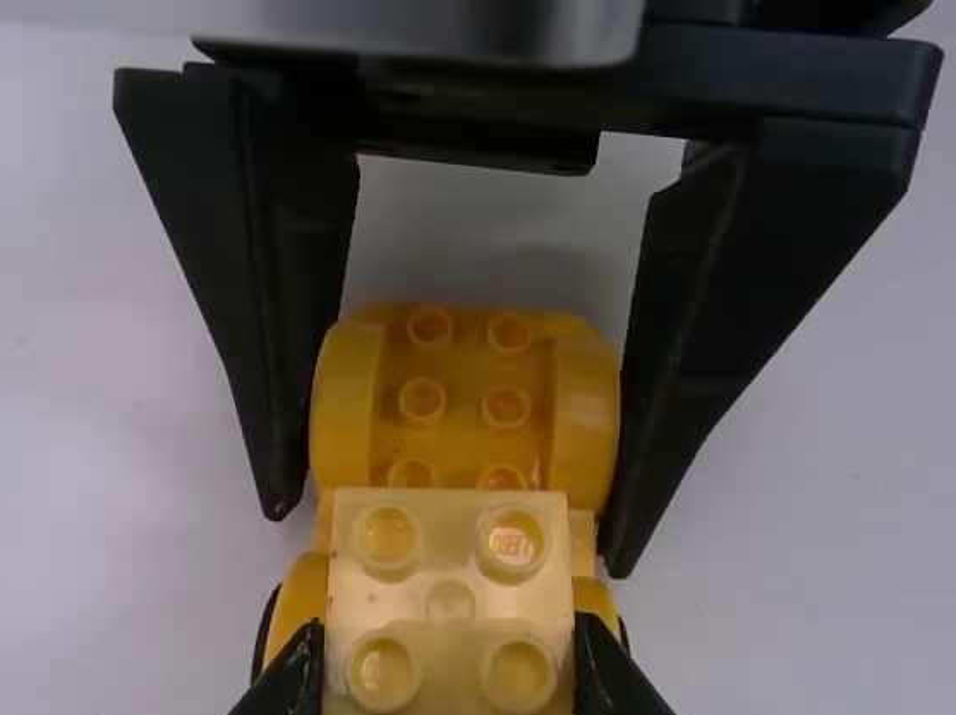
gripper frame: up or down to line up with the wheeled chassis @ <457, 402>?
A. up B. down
A

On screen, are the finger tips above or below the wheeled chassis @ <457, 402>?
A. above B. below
B

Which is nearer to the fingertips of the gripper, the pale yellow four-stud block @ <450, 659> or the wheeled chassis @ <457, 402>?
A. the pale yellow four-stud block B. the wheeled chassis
A

